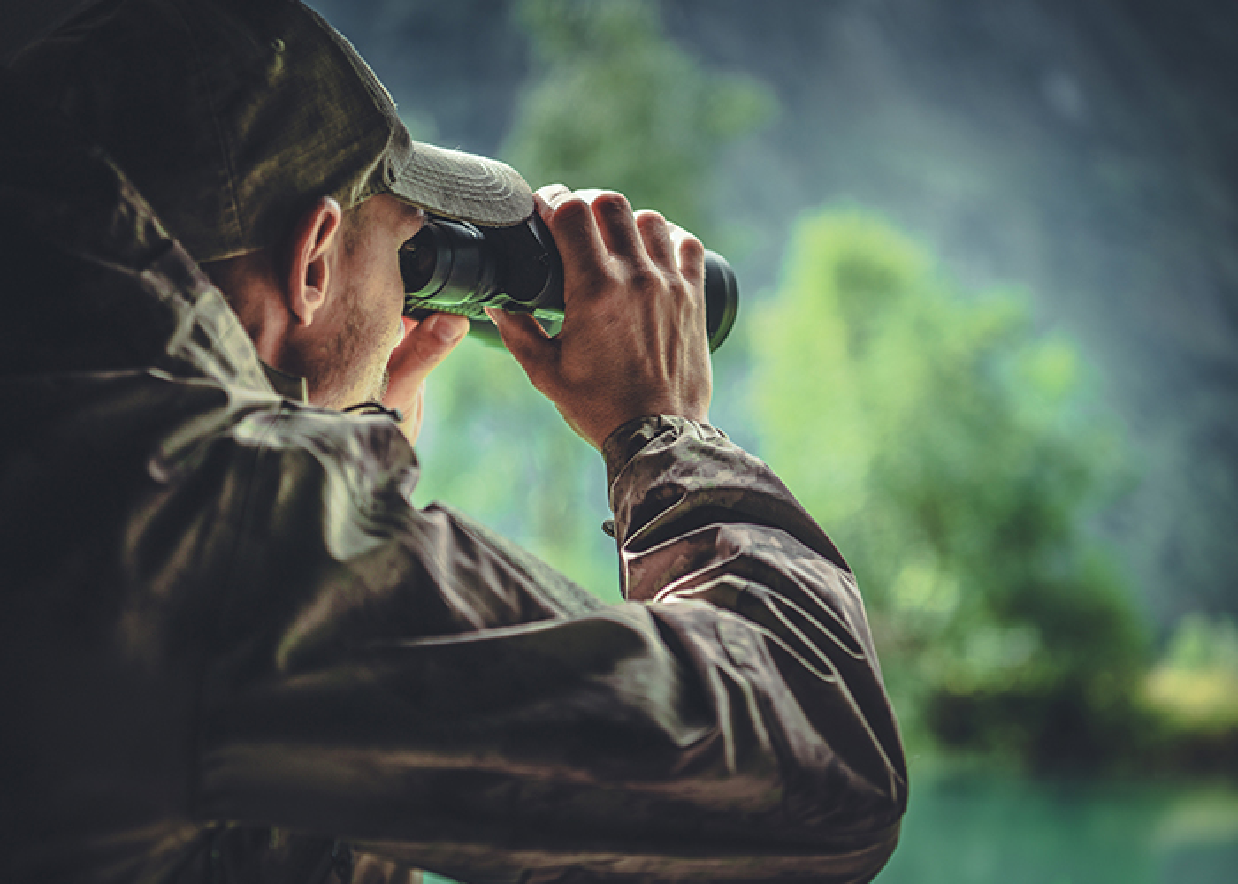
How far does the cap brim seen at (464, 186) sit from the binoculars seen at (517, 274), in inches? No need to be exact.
2 inches
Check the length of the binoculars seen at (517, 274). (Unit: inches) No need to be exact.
7 inches
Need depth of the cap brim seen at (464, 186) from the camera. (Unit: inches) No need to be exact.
25 inches
